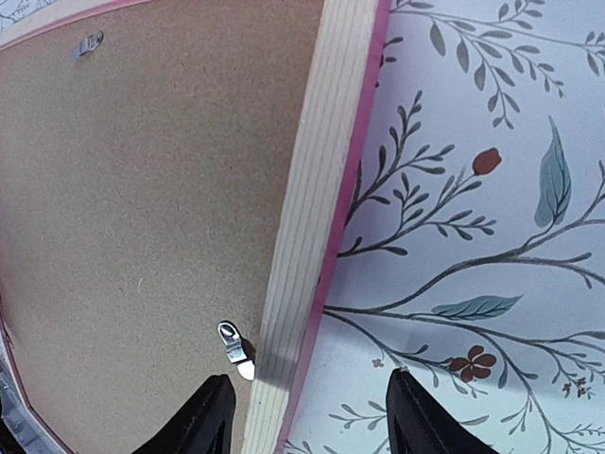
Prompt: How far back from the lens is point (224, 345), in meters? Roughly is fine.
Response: About 0.12 meters.

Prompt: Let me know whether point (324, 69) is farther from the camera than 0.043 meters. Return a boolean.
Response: True

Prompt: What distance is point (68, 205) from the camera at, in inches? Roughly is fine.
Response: About 6 inches.

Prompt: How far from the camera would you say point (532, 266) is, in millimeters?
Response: About 83 millimeters.

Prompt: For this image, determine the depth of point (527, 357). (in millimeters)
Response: About 87 millimeters.

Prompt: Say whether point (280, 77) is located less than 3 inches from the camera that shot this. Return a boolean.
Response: False

